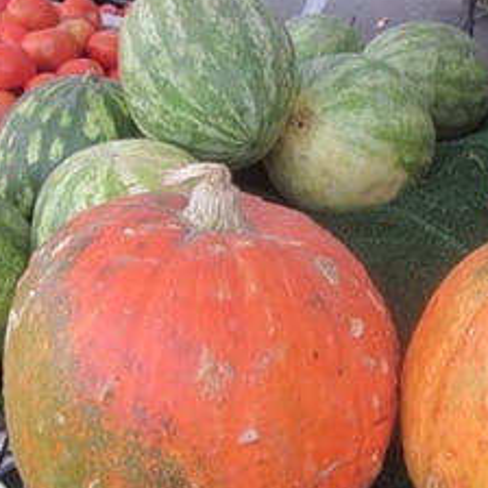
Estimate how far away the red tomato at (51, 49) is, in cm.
221.7
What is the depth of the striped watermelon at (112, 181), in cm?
137.9
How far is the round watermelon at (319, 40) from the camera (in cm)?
210.0
